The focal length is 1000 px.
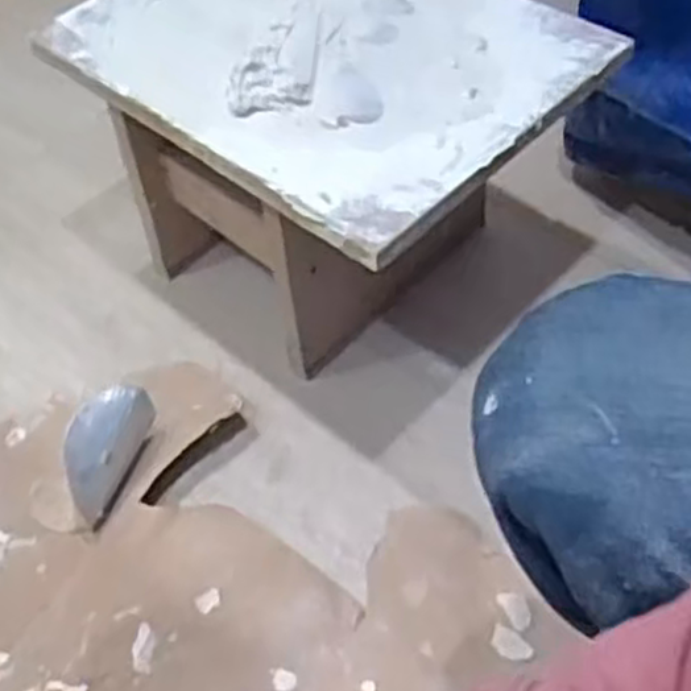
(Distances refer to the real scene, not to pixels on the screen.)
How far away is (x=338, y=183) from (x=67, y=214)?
0.479m

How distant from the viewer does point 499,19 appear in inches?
29.96

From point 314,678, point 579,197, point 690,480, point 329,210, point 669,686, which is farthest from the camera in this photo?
point 579,197

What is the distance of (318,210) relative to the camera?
25.60 inches

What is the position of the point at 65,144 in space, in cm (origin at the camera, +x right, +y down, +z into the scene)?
(-31.2, -22.4, 109.0)

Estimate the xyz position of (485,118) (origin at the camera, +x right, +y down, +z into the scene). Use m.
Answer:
(0.099, -0.161, 0.694)

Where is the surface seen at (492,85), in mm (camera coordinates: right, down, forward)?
(107, -189, 710)

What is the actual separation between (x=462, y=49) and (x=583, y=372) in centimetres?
41.8

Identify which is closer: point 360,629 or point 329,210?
point 329,210

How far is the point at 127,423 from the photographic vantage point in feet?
2.593

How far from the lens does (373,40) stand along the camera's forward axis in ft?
2.531

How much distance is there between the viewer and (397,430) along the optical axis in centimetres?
86.9

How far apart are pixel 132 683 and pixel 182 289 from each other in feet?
1.265

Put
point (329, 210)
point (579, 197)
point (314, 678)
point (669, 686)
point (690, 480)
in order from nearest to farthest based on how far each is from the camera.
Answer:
1. point (669, 686)
2. point (690, 480)
3. point (329, 210)
4. point (314, 678)
5. point (579, 197)

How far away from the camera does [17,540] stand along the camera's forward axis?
807 mm

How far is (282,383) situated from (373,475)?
0.418ft

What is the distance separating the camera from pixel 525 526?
0.420m

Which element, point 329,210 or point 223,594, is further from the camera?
point 223,594

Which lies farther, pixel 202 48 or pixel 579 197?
pixel 579 197

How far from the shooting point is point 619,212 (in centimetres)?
96.2

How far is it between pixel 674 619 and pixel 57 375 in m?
0.682

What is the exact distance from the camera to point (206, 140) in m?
0.712

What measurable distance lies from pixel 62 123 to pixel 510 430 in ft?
2.798
